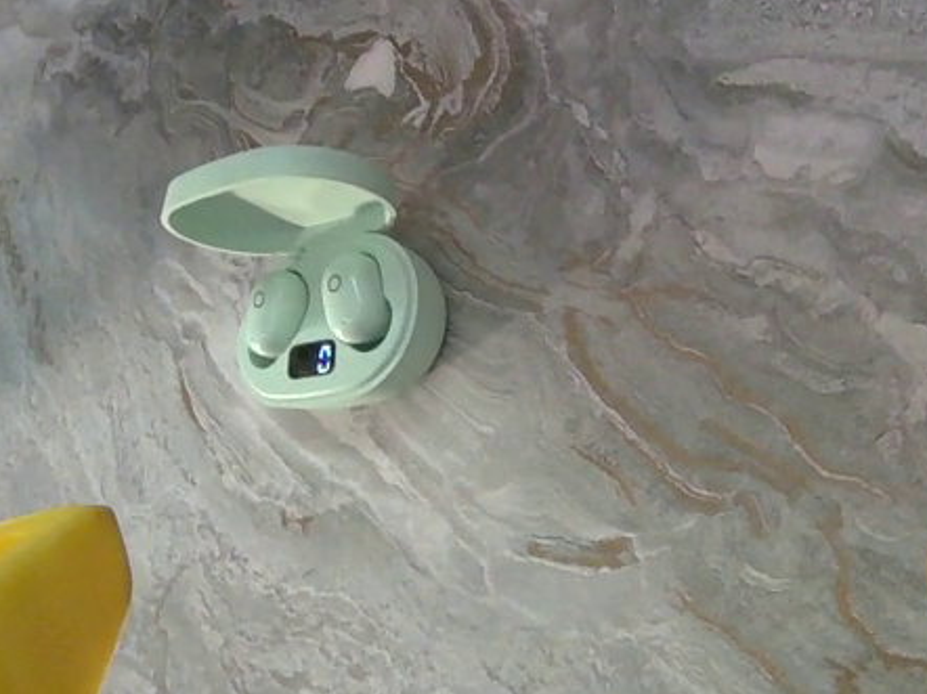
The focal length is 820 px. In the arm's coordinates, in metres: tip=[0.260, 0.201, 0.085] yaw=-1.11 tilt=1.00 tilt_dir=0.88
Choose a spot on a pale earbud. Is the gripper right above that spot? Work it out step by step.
Pale earbud: pixel (349, 288)
Where the gripper would land: (737, 564)
Offset right in the picture: about -0.074 m
Offset up in the picture: about 0.060 m
Picture right, in the arm's axes = (cos(yaw), sin(yaw)) = (cos(-1.11), sin(-1.11)) = (0.445, -0.896)
Picture up, in the arm's axes = (-sin(yaw), cos(yaw)) = (0.896, 0.445)
Move = offset right * picture right + offset up * picture up = -0.074 * (0.445, -0.896) + 0.060 * (0.896, 0.445) = (0.021, 0.093) m
Goal = tip + move = (0.260, 0.201) + (0.021, 0.093) = (0.281, 0.294) m
Distance to move = sqrt(0.021^2 + 0.093^2) = 0.095 m
Lined up (within 0.02 m)? 0.095 >= 0.02, so no
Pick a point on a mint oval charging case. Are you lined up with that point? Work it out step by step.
Mint oval charging case: pixel (303, 204)
Where the gripper would land: (737, 564)
Offset right in the picture: about -0.090 m
Offset up in the picture: about 0.086 m
Picture right, in the arm's axes = (cos(yaw), sin(yaw)) = (cos(-1.11), sin(-1.11)) = (0.445, -0.896)
Picture up, in the arm's axes = (-sin(yaw), cos(yaw)) = (0.896, 0.445)
Move = offset right * picture right + offset up * picture up = -0.090 * (0.445, -0.896) + 0.086 * (0.896, 0.445) = (0.037, 0.119) m
Goal = tip + move = (0.260, 0.201) + (0.037, 0.119) = (0.297, 0.320) m
Distance to move = sqrt(0.037^2 + 0.119^2) = 0.125 m
Lined up (within 0.02 m)? 0.125 >= 0.02, so no
